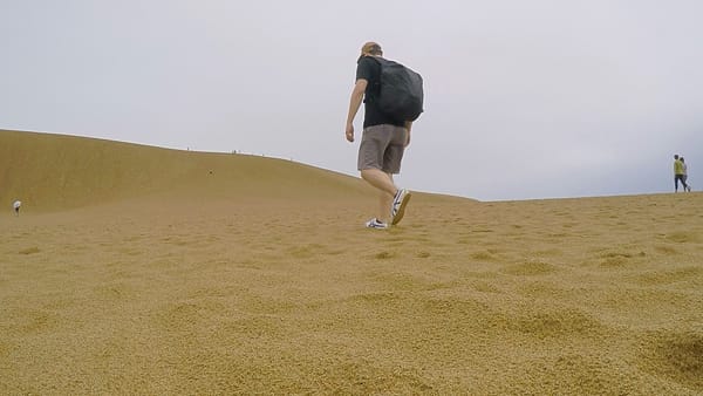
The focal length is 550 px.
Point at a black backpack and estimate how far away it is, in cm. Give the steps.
Location: (398, 90)
Edges: (382, 57), (411, 120)
Span in pixels = sqrt((411 - 382)^2 + (120 - 57)^2) = 69 px
Physical span: about 61.9 cm
Depth = focal length * physical span / span in pixels = 550 * 61.9 / 69 = 493.4 cm
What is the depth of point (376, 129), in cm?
508.1
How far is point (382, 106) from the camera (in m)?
4.985
